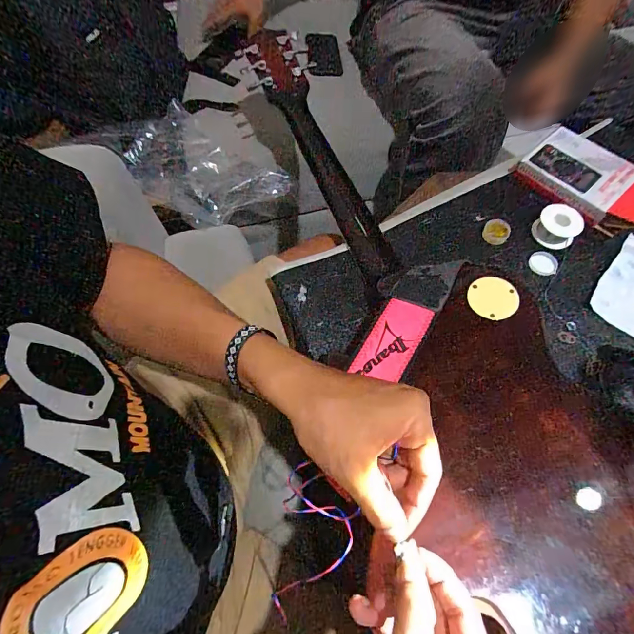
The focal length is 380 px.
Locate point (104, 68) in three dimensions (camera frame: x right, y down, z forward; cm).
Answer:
(-34.3, -40.6, 62.2)

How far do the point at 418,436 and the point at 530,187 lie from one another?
43.9 cm

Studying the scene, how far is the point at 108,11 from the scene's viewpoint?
50.7cm

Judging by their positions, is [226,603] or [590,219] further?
[590,219]

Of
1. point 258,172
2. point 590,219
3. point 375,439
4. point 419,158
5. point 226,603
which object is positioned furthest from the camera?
point 258,172

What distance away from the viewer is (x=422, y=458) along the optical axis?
248 mm

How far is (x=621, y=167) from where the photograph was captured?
48.7 cm

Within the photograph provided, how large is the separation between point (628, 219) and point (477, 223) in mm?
187

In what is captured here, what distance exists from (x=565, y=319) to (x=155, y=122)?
759mm

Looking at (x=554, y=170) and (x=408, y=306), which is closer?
(x=408, y=306)

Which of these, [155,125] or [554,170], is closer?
[554,170]

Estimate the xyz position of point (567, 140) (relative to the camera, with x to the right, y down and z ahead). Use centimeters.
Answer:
(37.8, -26.5, 53.1)

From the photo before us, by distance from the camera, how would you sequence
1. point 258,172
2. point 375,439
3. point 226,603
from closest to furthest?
point 375,439
point 226,603
point 258,172

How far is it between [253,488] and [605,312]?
0.504 m

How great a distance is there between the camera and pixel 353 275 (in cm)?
47.6

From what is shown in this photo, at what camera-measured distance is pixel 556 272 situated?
46.2 cm

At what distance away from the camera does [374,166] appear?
0.724 meters

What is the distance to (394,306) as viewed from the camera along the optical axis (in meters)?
0.393

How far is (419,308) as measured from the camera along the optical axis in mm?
380

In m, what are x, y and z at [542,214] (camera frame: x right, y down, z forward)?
(0.301, -0.136, 0.475)

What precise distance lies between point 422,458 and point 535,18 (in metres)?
0.552

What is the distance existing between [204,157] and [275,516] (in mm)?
642

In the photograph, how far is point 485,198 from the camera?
52.0 centimetres
